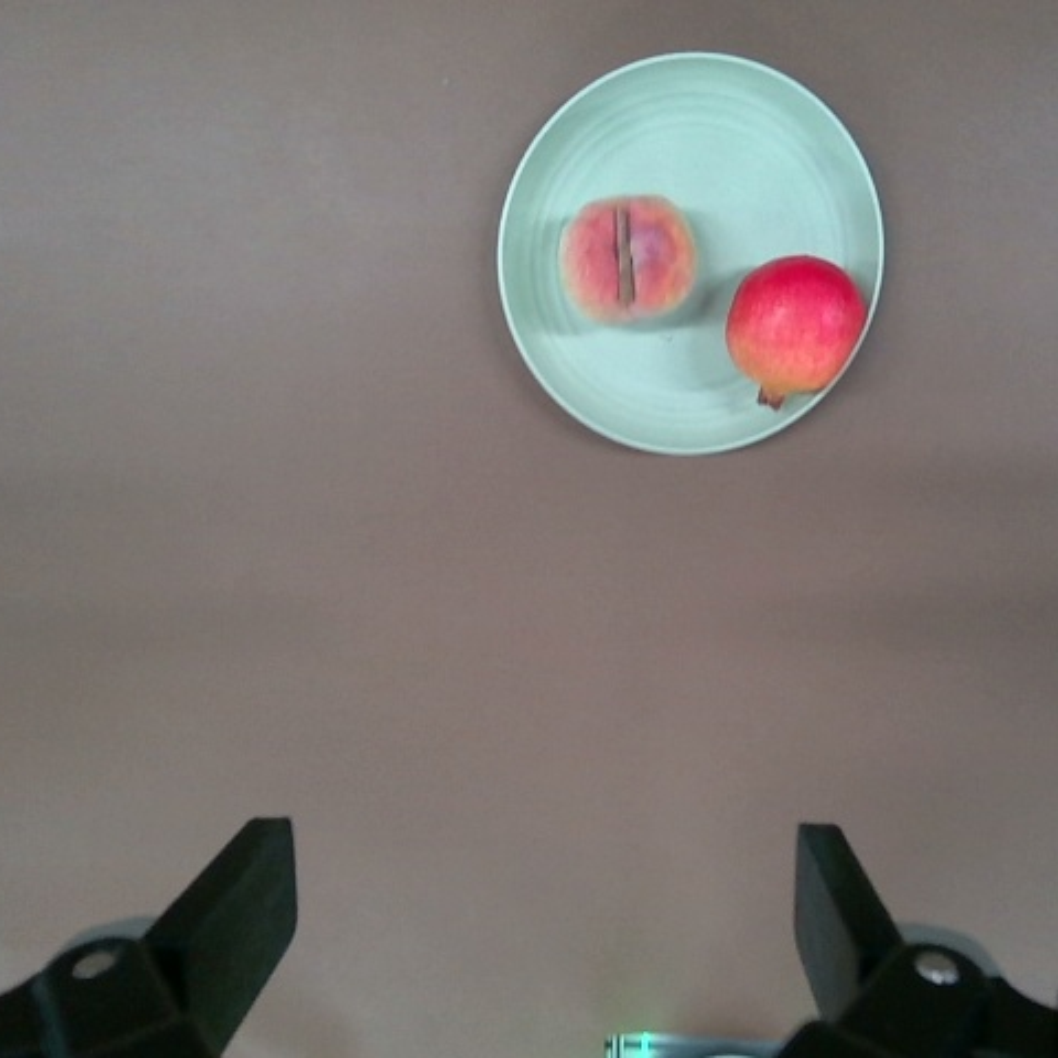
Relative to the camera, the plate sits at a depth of fifty centimetres.
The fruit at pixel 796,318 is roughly eight centimetres across.
